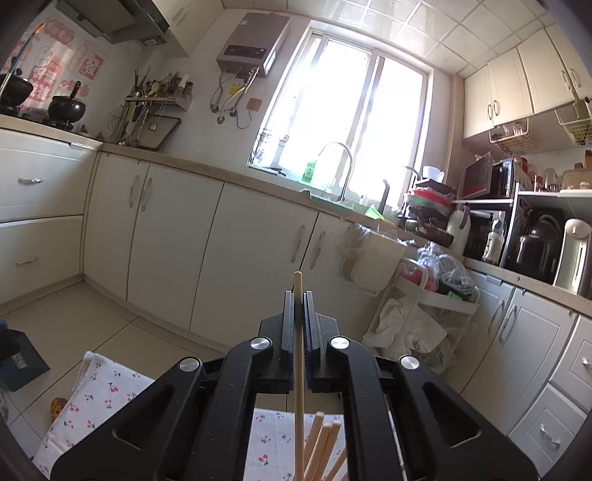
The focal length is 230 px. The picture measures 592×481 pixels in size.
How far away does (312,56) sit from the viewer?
4.379 ft

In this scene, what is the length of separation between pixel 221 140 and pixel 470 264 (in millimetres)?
1547

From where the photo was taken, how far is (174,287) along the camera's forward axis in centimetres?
86.2

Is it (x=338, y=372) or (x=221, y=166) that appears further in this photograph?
(x=221, y=166)

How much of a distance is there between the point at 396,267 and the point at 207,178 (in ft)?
2.49

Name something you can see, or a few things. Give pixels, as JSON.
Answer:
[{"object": "single chopstick", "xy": [298, 352]}, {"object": "bright window", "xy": [352, 118]}]

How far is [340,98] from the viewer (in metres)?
1.39

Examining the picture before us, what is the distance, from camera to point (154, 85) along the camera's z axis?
42.77 inches

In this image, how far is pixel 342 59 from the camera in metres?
1.34

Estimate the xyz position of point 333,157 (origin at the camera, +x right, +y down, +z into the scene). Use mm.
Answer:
(255, -542, 1403)

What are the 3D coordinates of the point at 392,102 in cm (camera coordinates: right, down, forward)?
(74.3, -105.1, 139.2)

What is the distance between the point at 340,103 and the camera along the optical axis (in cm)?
138.9

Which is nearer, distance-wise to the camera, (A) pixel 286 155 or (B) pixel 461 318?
(B) pixel 461 318

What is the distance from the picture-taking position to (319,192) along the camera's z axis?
1.36 meters

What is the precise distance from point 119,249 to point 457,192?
2.03 meters

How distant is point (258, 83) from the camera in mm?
1248

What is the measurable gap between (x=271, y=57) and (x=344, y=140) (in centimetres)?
76.4
